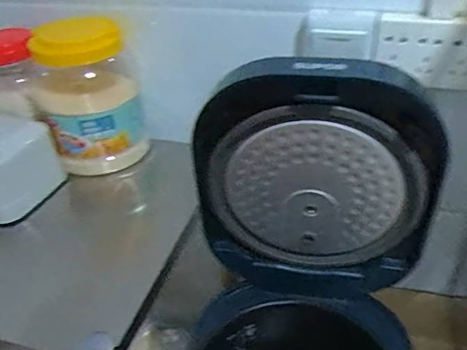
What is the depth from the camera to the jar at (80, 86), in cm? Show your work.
Opposite edges: (67, 18), (102, 174)
Actual span across the view ≈ 23.1 cm
Span in pixels = √((102 - 67)² + (174 - 18)²) = 160 px
Focal length ≈ 480 px
Distance = focal length × actual span / span in pixels = 480 × 23.1 / 160 = 69.3 cm
